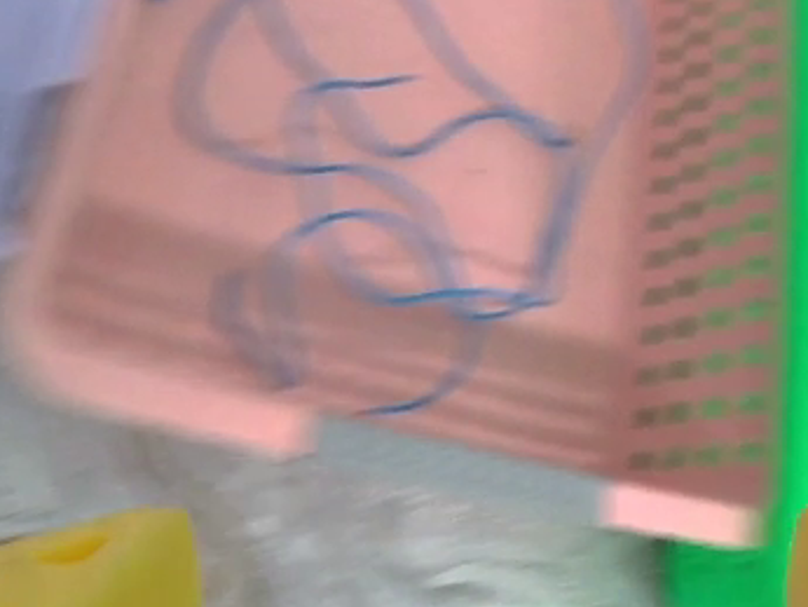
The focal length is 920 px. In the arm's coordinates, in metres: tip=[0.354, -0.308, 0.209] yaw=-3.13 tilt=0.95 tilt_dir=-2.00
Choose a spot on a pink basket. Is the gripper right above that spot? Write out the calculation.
Pink basket: pixel (706, 73)
Going straight down, the gripper lands at: (127, 572)
Gap right in the picture ≈ 0.178 m
Gap up in the picture ≈ 0.180 m
Picture right, in the arm's axes = (cos(yaw), sin(yaw)) = (cos(-3.13), sin(-3.13)) = (-1.000, -0.012)
Picture up, in the arm's axes = (-sin(yaw), cos(yaw)) = (0.012, -1.000)
Move = gap right × picture right + gap up × picture up = 0.178 × (-1.000, -0.012) + 0.180 × (0.012, -1.000) = (-0.176, -0.182) m
New position = tip + move = (0.354, -0.308) + (-0.176, -0.182) = (0.178, -0.490) m
Length of the move = √((-0.176)² + (-0.182)²) = 0.253 m
Lined up (within 0.02 m)? 0.253 ≥ 0.02, so no
